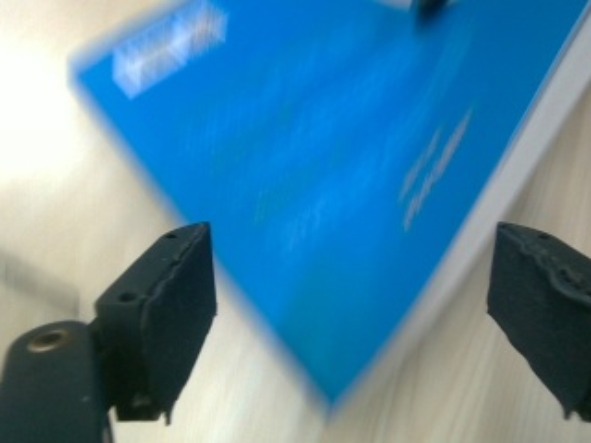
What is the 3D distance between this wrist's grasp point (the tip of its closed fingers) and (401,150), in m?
0.093

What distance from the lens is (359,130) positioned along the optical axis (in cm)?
19.8

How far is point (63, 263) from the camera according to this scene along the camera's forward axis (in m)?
0.213

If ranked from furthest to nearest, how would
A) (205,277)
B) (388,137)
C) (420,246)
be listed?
(388,137) > (420,246) > (205,277)

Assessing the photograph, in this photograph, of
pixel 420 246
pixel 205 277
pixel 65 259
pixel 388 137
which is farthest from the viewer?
pixel 65 259

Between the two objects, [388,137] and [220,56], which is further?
[220,56]

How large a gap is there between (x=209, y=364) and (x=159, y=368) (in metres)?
0.121

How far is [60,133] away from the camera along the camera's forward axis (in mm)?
258

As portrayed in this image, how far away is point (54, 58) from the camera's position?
0.294 meters

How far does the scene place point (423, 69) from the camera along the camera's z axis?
0.651 feet

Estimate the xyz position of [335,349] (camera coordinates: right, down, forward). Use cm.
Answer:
(1.6, 5.1, 15.7)

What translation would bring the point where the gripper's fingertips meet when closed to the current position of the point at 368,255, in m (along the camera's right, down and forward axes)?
(0.017, 0.008, 0.061)

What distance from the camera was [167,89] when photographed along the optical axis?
0.223m

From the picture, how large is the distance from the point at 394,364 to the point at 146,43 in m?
0.223

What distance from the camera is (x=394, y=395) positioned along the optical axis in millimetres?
170

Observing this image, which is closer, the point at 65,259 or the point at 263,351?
the point at 263,351

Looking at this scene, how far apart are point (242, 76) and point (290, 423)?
17.6 centimetres

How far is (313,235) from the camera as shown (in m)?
0.180

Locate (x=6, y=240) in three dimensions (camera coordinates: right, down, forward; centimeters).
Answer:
(-15.8, 1.1, 22.3)

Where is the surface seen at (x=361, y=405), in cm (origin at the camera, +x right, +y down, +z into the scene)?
(2.8, 7.9, 16.9)

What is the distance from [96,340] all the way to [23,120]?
10.29 inches

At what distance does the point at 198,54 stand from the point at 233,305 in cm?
14.4

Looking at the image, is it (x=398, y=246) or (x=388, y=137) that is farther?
(x=388, y=137)

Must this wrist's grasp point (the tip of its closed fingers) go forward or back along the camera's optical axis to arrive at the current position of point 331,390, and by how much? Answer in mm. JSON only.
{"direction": "forward", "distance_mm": 40}

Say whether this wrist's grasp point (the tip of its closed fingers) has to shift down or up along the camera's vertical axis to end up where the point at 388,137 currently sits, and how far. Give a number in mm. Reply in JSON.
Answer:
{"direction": "up", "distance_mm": 47}

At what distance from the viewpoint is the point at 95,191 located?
0.767 feet

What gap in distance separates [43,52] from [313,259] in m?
0.268
